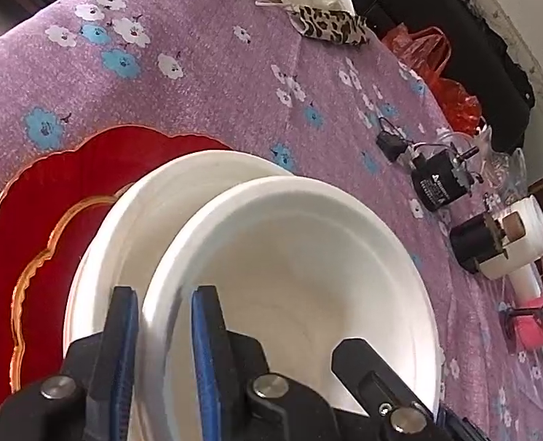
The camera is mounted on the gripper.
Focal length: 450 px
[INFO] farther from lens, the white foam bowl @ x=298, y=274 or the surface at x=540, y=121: the surface at x=540, y=121
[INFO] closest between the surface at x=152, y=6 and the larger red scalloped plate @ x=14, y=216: the larger red scalloped plate @ x=14, y=216
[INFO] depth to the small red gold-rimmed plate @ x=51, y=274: 14.9 centimeters
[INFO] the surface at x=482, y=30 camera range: 144.8 centimeters
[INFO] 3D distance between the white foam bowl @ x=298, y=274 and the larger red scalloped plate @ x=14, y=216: 10.0 centimeters
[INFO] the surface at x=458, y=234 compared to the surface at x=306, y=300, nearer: the surface at x=306, y=300
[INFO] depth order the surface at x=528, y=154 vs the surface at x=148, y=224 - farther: the surface at x=528, y=154
